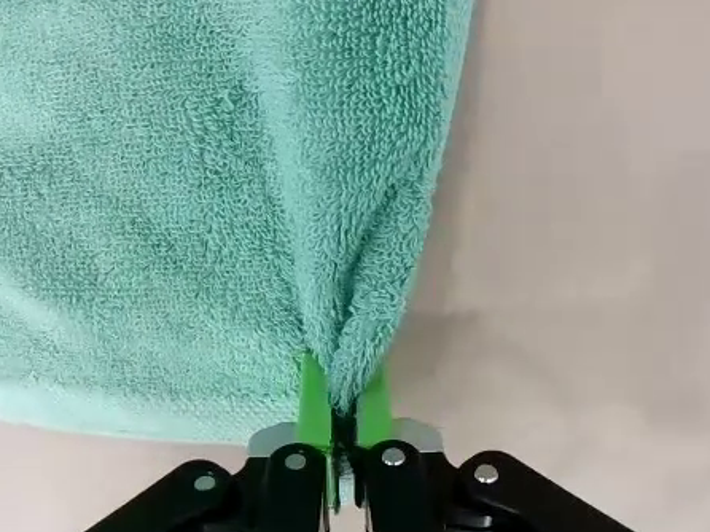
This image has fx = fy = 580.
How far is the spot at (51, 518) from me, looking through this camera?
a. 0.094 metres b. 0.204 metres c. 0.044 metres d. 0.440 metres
b

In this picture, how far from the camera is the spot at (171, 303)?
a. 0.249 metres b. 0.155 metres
b

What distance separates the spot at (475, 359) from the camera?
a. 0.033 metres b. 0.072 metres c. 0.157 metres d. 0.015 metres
c

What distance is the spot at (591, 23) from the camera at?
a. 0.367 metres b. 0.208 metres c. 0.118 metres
c

